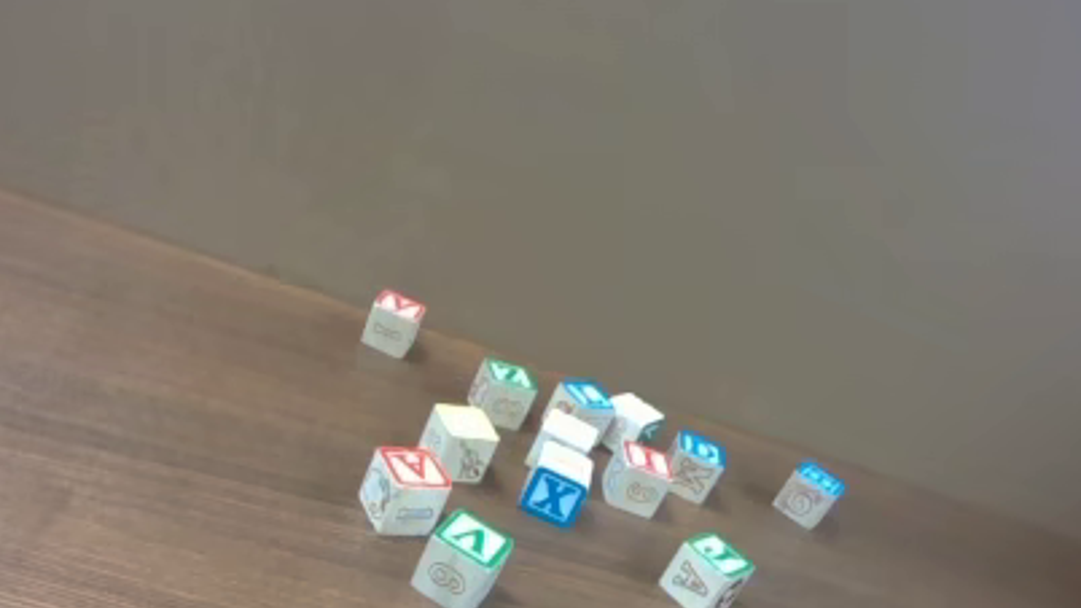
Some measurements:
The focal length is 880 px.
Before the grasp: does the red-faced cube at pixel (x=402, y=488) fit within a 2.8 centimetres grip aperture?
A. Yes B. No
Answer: B. No
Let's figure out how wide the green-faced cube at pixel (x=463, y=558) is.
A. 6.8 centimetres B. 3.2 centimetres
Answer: B. 3.2 centimetres
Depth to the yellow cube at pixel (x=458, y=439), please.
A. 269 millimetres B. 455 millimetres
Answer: B. 455 millimetres
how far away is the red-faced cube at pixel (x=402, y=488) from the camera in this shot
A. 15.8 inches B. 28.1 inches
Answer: A. 15.8 inches
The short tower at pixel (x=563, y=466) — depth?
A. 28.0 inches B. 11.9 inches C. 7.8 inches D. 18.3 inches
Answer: D. 18.3 inches
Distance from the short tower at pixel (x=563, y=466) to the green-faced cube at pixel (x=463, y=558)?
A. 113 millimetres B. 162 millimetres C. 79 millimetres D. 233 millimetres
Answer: A. 113 millimetres
